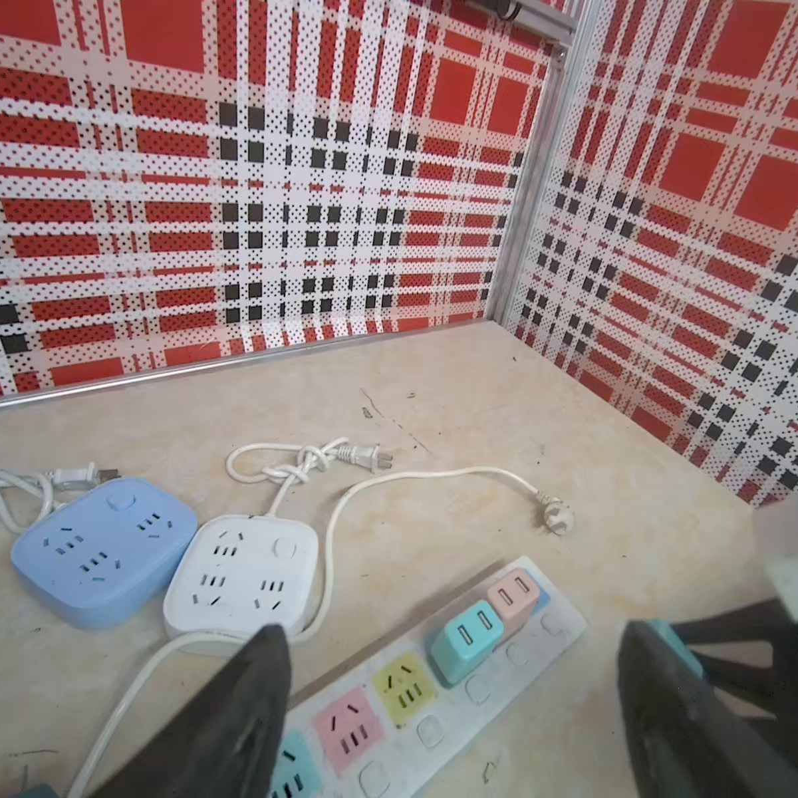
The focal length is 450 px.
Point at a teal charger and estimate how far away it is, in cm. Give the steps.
Pixel: (468, 636)
Opposite edges: (435, 667), (497, 614)
Apparent size = √((497 - 435)² + (667 - 614)²) = 82 px
Real size ≈ 5.2 cm
Distance from the camera = focal length · real size / apparent size = 450 · 5.2 / 82 = 28.5 cm
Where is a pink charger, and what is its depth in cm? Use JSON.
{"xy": [513, 596], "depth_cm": 32.5}
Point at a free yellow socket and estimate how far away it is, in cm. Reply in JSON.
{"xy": [401, 683], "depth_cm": 30.7}
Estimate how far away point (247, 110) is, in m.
0.50
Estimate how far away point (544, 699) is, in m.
0.35
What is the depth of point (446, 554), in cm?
43.4
